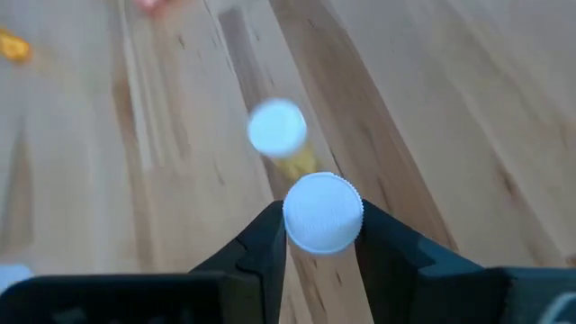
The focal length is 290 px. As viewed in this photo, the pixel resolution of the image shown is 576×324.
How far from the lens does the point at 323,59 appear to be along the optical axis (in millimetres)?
208

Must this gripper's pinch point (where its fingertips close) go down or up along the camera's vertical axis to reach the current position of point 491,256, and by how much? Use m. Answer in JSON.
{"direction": "down", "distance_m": 0.031}

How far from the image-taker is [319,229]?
0.09m

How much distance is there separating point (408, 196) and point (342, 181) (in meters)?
0.09

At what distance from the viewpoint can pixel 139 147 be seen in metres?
0.22

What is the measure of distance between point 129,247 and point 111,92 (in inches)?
5.16

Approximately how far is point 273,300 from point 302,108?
0.14 m

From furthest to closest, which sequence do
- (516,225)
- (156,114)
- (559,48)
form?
(156,114) > (559,48) > (516,225)

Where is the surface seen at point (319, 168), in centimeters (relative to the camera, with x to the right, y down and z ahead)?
(1.6, 0.4, 18.5)

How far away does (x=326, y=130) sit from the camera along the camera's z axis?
0.19 m

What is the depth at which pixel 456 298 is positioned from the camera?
0.05 metres

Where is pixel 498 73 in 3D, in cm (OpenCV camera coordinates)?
(12.7, -5.6, 18.0)

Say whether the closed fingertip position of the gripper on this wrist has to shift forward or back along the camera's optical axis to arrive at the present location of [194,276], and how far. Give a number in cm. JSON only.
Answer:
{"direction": "back", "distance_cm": 7.3}

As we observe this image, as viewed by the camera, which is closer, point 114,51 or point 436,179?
point 436,179

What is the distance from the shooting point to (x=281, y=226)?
8.5cm

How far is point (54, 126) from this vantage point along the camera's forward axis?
242 millimetres

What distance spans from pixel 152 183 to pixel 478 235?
0.681ft

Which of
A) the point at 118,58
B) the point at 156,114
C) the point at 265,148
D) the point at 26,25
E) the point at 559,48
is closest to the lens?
the point at 265,148

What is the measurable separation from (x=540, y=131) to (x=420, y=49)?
0.282ft

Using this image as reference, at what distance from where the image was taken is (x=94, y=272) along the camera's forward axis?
0.20 m

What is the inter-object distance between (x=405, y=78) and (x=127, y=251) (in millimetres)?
218

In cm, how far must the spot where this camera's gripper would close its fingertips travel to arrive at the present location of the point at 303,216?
1.7

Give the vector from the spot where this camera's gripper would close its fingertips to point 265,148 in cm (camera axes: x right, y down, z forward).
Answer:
(-2.3, -2.4, 2.0)

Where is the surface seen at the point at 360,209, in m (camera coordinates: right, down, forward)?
(0.021, 0.015, 0.093)

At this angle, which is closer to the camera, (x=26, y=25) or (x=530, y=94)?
(x=530, y=94)

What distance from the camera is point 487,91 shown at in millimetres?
178

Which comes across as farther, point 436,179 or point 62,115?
point 62,115
